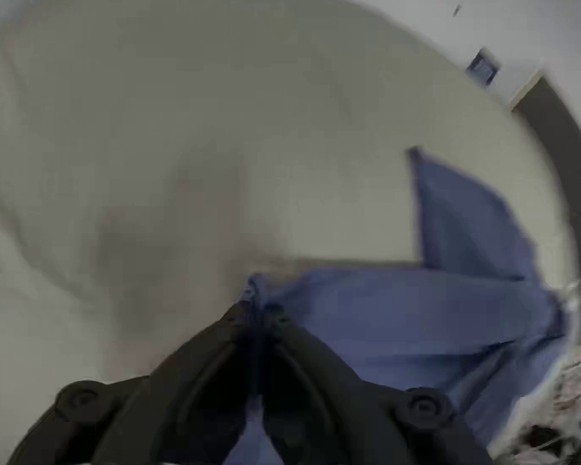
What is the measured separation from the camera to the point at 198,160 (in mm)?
146

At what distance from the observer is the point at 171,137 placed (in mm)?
144

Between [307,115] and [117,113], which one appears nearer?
[117,113]

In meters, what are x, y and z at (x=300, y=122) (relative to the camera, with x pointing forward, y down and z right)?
(0.187, -0.092, 0.010)

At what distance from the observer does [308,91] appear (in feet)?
0.683

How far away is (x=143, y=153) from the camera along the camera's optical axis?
13.4 cm

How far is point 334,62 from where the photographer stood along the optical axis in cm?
25.5

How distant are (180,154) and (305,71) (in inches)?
6.79

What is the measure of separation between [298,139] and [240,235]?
9.1 centimetres

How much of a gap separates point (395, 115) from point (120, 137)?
28.6cm

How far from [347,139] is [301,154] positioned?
5.5cm

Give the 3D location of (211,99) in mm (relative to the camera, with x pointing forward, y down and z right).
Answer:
(166, -108, -63)

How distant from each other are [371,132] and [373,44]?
30.1 cm

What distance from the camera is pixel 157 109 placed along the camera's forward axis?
14.7 cm

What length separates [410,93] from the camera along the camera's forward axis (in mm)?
296

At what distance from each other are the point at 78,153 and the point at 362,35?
517mm

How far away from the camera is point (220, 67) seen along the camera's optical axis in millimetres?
184

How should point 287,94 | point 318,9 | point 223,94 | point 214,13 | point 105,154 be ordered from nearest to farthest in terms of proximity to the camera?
point 105,154, point 223,94, point 287,94, point 214,13, point 318,9

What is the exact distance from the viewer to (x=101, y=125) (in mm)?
127

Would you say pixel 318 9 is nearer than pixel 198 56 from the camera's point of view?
No

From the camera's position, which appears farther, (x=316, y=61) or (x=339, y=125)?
(x=316, y=61)

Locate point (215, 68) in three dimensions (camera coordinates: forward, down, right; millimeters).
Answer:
(182, -156, -68)

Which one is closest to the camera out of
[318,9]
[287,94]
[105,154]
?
[105,154]
